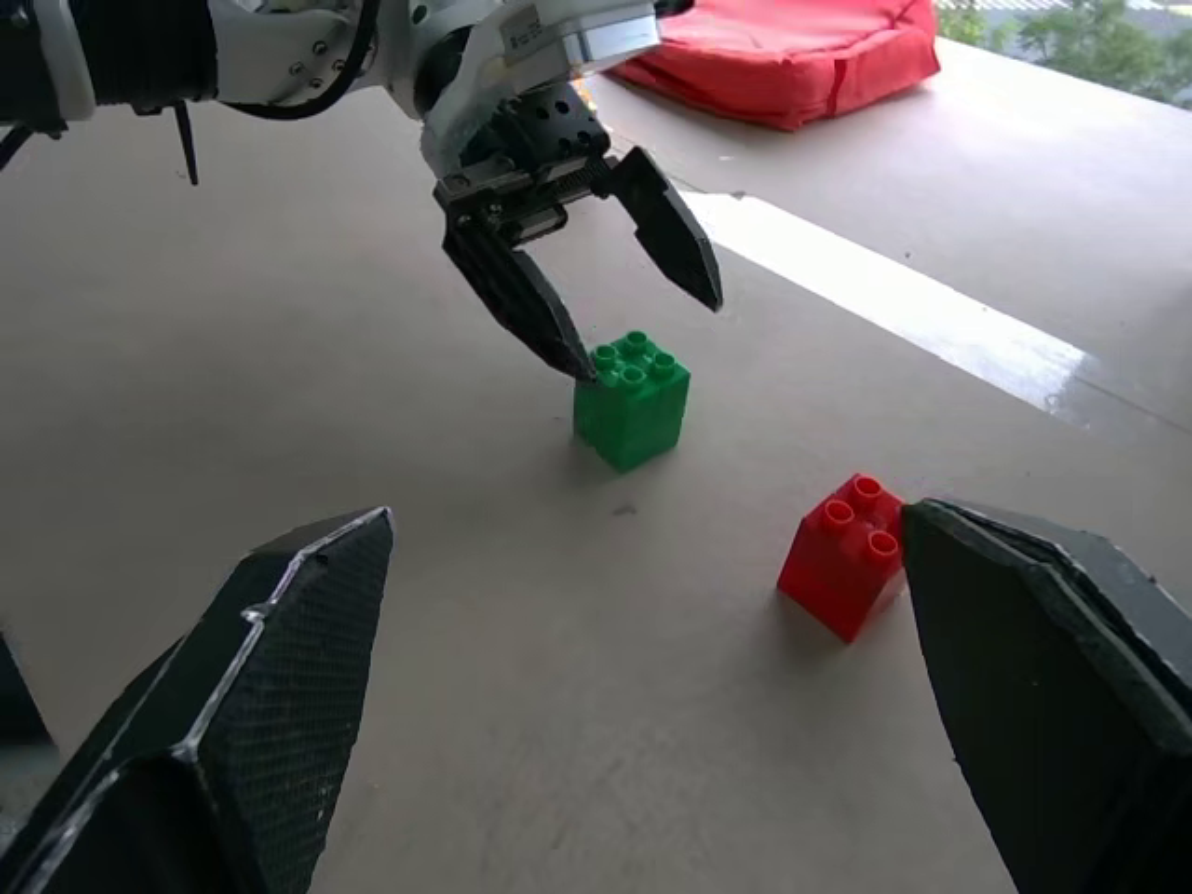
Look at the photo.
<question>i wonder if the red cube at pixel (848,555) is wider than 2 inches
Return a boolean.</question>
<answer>False</answer>
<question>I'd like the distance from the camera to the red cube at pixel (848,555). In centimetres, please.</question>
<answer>About 21.4 centimetres.</answer>
